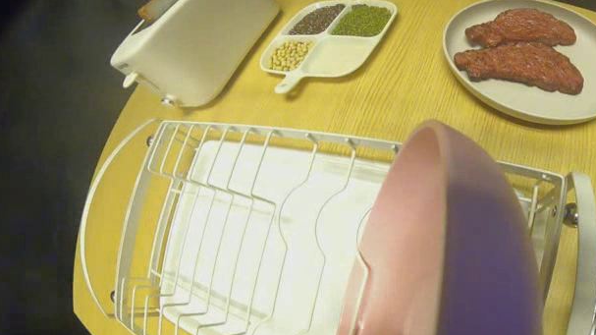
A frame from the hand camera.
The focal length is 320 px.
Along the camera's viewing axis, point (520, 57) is 0.247 m out.
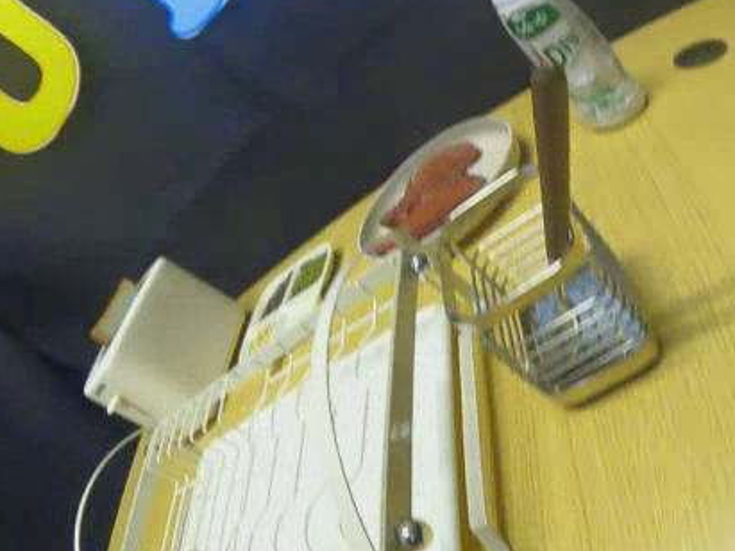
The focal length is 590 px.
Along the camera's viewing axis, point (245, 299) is 0.895 m out.
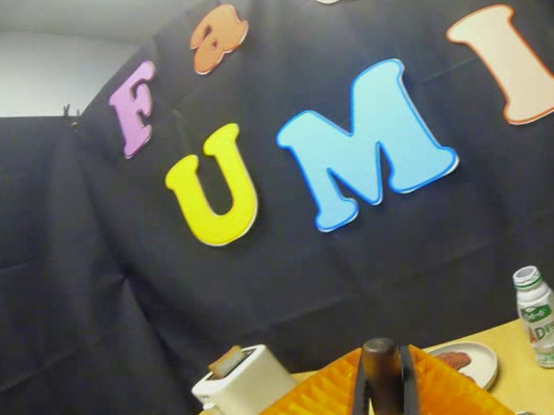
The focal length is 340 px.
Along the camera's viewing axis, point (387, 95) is 0.665 m out.
